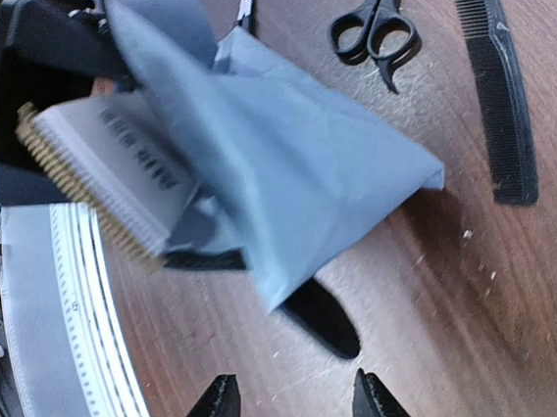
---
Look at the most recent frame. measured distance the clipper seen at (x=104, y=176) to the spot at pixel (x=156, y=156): 0.016 meters.
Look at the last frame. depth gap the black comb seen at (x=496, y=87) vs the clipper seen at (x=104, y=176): 0.063 meters.
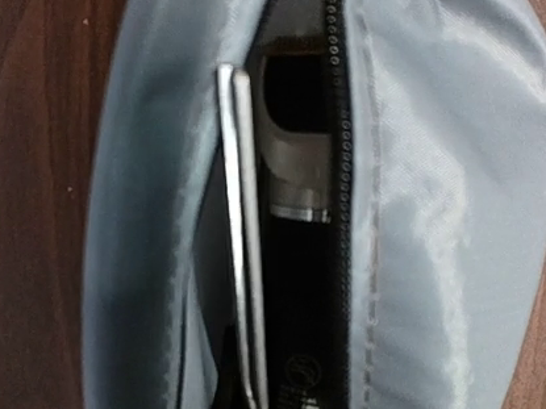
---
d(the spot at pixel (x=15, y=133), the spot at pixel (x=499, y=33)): 0.189 meters.
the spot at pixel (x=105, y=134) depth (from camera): 0.151 meters.
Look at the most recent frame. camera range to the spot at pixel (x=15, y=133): 0.157 meters.
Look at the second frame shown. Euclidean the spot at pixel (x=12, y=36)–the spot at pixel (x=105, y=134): 0.066 meters.
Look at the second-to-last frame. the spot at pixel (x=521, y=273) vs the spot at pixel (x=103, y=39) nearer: The spot at pixel (x=103, y=39).
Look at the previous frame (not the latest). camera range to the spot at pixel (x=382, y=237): 0.152 meters.
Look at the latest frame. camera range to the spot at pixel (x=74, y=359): 0.163 meters.
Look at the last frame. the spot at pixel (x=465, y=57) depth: 0.140 meters.
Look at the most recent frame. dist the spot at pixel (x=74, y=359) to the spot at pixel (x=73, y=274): 0.038 meters.
